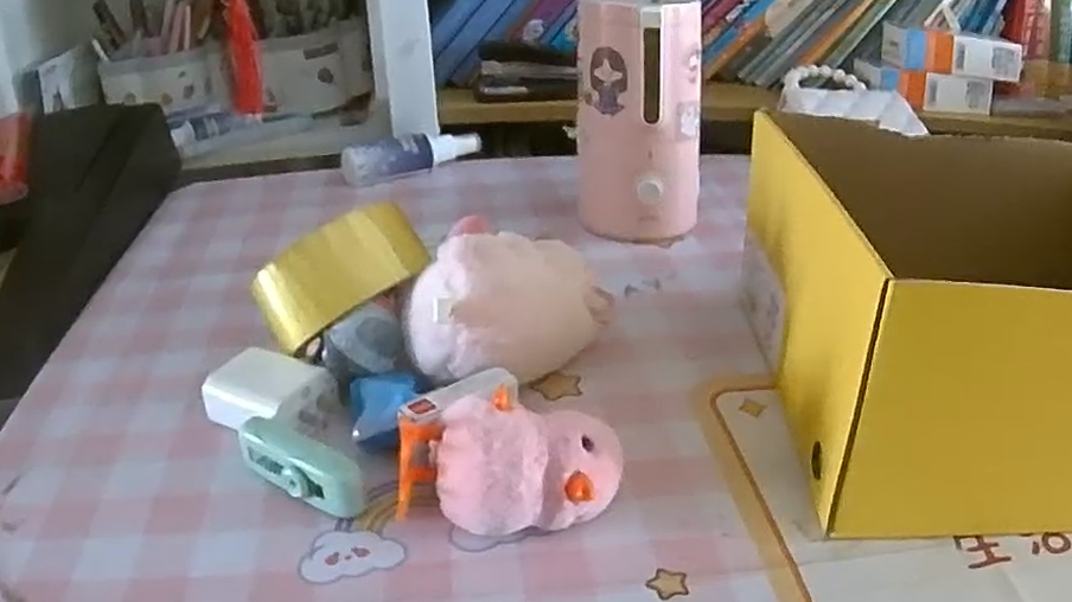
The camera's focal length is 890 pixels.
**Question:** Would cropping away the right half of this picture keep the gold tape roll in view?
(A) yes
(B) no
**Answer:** A

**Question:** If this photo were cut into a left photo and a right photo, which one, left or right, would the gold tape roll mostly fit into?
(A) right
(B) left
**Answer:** B

